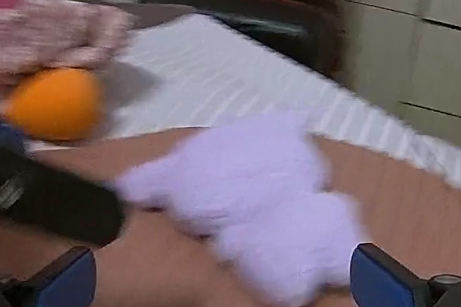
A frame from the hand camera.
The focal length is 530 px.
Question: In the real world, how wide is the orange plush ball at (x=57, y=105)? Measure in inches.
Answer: About 1.5 inches across.

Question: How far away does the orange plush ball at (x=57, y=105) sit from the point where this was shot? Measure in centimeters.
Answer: Close to 27.1 centimeters.

